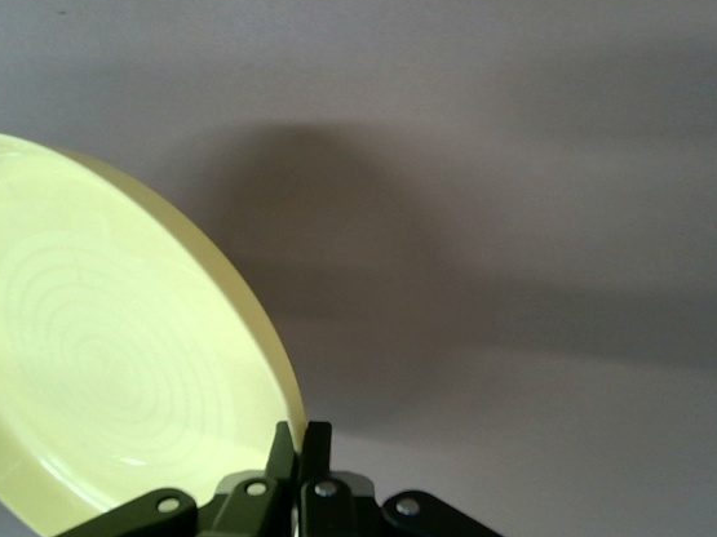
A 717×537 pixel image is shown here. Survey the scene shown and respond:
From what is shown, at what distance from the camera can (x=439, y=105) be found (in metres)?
0.21

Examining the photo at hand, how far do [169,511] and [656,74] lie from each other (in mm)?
214

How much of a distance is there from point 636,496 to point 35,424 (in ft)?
1.00

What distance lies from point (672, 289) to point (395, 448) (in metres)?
0.17

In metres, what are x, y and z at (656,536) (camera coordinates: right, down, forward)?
(0.168, 0.151, 0.284)

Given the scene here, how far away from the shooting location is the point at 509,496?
11.77 inches

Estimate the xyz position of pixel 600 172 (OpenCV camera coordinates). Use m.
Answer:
(0.099, -0.039, 0.208)

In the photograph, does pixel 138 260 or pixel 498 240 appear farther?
pixel 498 240

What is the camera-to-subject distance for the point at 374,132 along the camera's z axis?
8.85 inches

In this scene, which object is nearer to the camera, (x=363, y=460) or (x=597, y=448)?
(x=597, y=448)

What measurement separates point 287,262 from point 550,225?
131 mm

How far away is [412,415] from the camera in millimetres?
291

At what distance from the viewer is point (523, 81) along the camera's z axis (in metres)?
0.20

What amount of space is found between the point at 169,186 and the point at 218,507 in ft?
0.64

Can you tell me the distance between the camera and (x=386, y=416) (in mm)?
297

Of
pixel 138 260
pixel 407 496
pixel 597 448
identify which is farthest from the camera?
pixel 597 448

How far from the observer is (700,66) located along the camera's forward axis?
0.609ft

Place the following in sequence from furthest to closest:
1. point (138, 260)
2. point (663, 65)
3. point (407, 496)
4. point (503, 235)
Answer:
point (503, 235)
point (663, 65)
point (138, 260)
point (407, 496)

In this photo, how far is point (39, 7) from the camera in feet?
0.79

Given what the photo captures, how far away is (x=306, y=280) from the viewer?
269mm

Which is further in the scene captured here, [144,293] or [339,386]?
[339,386]

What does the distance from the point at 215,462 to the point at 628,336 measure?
0.19 metres

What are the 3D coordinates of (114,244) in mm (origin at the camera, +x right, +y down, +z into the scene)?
(-78, -8, 156)
